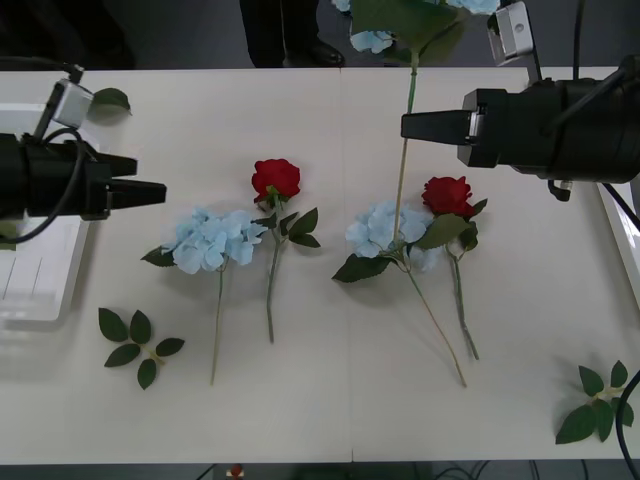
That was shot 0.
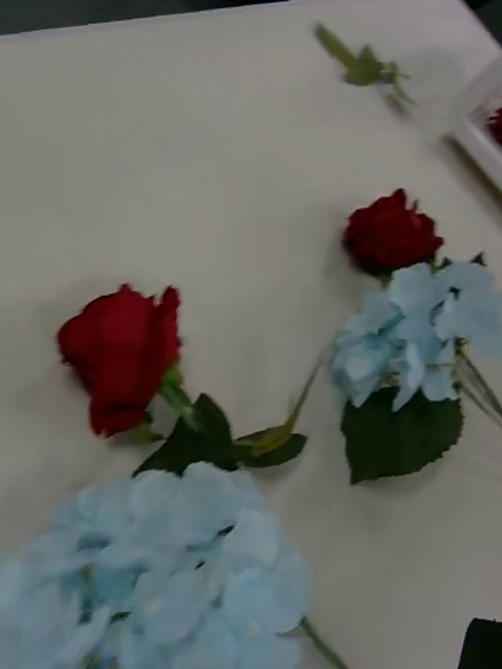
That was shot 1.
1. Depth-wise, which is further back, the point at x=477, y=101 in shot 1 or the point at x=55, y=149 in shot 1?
The point at x=477, y=101 in shot 1.
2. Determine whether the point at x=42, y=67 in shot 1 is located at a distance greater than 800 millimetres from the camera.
No.
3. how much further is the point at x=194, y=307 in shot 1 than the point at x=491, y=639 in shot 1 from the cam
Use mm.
319 millimetres.
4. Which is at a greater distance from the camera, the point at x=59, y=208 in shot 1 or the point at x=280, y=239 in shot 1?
The point at x=280, y=239 in shot 1.
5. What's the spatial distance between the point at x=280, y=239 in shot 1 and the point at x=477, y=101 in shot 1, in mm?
405 millimetres.
